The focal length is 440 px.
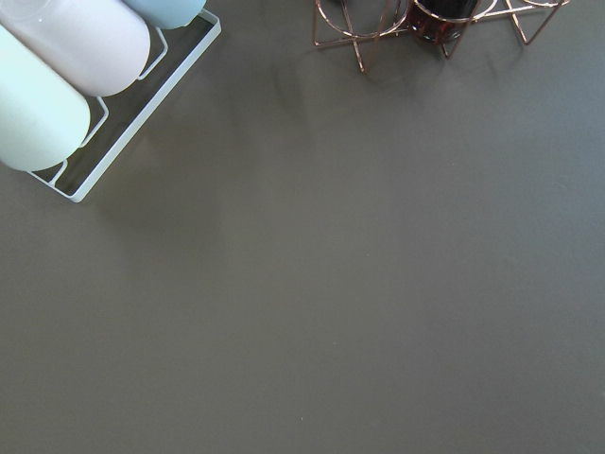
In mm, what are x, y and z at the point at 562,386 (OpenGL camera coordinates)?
(225, -136, -379)

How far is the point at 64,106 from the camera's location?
12.96 inches

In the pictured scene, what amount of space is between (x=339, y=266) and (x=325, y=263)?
0.044 feet

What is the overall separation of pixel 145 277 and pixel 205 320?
67 millimetres

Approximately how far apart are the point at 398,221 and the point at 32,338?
34.0cm

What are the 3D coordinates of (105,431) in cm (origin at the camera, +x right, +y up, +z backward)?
(-15.9, -16.3, -35.4)

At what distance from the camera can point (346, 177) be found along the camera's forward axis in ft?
1.416

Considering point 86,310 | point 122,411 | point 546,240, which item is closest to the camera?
point 122,411

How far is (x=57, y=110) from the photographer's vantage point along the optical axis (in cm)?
32.4

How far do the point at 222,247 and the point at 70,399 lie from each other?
176 millimetres

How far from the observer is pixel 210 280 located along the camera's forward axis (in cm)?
39.5

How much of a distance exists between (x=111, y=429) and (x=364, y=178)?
312 mm

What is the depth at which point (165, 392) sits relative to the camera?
364 millimetres

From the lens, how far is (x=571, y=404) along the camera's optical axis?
37.5cm

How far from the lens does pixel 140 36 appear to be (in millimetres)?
326

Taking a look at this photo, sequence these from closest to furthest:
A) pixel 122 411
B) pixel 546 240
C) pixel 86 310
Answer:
pixel 122 411 → pixel 86 310 → pixel 546 240

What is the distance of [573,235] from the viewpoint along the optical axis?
42.3 cm

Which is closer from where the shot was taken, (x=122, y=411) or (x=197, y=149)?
(x=122, y=411)

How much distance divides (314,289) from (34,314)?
24.4 centimetres

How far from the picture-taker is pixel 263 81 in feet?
1.511

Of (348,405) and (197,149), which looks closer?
(348,405)

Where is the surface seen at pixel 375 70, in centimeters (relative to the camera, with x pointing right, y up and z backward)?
(7.8, 17.0, -47.0)

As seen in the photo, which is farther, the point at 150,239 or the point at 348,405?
the point at 150,239
